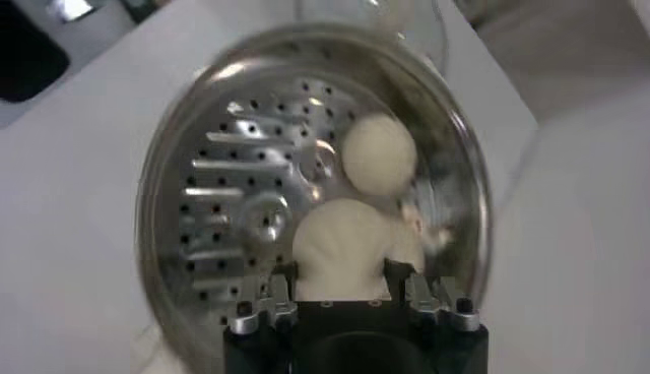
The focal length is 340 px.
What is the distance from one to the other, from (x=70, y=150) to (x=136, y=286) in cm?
16.5

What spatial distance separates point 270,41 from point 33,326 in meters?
0.365

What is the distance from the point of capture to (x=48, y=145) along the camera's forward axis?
358mm

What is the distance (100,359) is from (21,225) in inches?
6.32

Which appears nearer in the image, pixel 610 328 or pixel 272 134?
pixel 272 134

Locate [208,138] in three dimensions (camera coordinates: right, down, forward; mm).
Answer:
(-98, -43, 275)

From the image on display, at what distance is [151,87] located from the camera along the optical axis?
0.407 meters

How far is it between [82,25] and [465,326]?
3.805 feet

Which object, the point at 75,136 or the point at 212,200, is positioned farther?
the point at 75,136

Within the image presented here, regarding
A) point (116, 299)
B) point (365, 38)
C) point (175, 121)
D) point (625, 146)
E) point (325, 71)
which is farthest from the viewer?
point (625, 146)

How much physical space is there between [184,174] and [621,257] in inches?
19.42

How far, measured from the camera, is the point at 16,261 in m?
0.335

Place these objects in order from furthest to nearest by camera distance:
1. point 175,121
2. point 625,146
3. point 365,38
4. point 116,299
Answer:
point 625,146
point 116,299
point 365,38
point 175,121

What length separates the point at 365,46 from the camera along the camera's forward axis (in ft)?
0.888

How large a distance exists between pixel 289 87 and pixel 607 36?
852 millimetres

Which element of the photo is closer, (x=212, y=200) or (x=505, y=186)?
(x=212, y=200)

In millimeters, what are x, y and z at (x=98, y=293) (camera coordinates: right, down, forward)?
(-249, 110, 360)

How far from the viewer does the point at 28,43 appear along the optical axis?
0.828m

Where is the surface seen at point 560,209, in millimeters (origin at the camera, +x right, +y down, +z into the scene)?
(352, 29, 509)

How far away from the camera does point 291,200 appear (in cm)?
30.3

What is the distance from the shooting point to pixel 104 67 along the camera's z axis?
389 mm

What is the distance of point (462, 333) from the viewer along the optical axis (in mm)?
142

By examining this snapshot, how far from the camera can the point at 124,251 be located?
37.5 centimetres
